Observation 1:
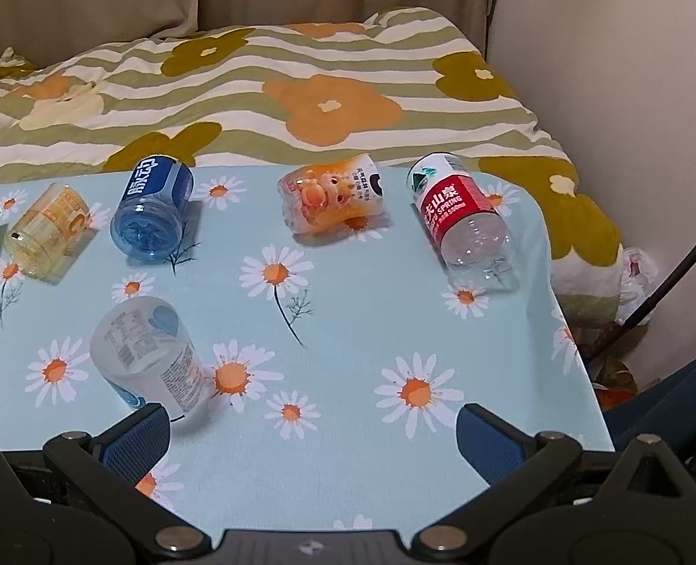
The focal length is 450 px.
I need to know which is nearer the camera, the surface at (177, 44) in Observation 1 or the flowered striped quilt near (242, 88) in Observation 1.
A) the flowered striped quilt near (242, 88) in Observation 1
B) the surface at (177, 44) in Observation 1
A
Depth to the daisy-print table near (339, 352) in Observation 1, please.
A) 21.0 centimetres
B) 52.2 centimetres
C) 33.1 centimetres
C
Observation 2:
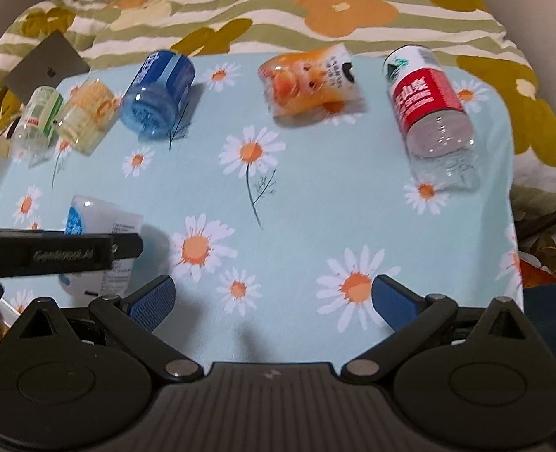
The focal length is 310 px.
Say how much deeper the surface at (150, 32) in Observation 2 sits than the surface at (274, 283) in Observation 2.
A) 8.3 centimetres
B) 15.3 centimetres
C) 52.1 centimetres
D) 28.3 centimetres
C
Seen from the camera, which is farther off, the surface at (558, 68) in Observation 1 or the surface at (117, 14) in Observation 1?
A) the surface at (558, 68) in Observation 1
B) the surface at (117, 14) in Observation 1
B
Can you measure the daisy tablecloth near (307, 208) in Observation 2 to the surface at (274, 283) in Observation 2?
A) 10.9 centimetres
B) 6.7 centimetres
B
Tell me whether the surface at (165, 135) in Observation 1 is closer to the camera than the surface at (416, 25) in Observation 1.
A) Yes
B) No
A
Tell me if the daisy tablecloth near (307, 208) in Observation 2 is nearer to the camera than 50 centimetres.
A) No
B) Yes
B
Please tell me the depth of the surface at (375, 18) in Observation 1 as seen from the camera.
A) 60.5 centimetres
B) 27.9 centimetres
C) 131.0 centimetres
C
